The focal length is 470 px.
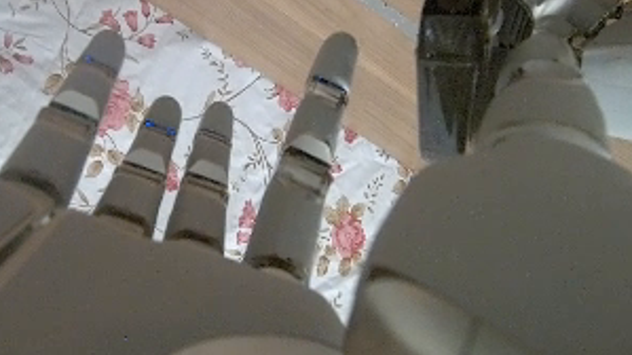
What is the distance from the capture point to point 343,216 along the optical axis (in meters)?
0.702

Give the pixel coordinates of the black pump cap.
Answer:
(459,55)

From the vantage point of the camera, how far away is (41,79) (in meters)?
0.527

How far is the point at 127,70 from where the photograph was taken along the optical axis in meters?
0.571

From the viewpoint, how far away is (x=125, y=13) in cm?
57.0

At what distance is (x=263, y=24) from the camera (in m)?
0.516

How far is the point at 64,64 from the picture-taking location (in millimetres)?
538

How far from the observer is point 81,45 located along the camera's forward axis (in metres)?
0.547

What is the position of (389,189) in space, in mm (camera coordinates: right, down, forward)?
(102, 13, 734)

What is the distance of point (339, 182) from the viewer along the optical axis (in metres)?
0.700
